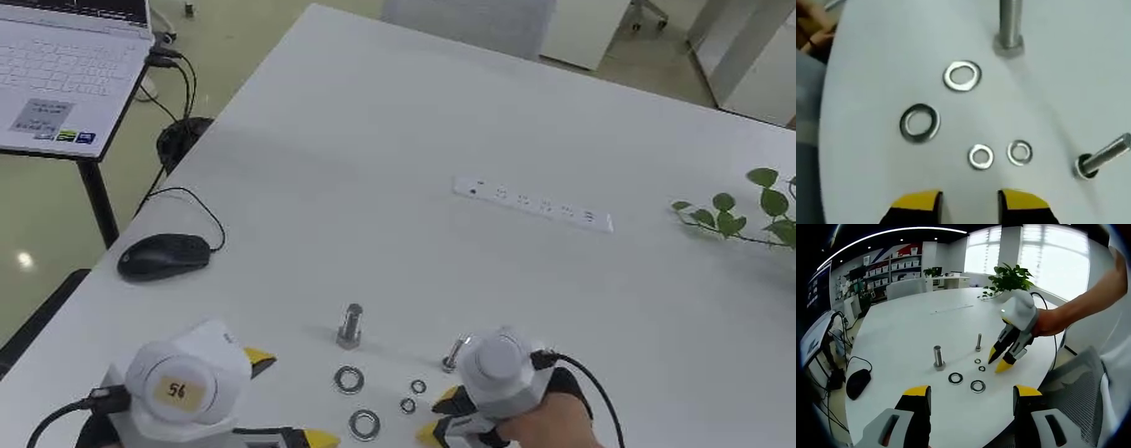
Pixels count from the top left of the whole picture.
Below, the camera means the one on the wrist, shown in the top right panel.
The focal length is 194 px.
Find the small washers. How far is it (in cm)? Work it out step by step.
Location: (982, 156)
Endpoints: (967, 157), (993, 157)
Size in pixels = 993 - 967 = 26 px
Physical size: about 1.9 cm
Distance from the camera = focal length * physical size / size in pixels = 194 * 1.9 / 26 = 14.2 cm
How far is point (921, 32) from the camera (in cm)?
22.4
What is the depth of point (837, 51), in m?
0.24
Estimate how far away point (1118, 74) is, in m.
0.16
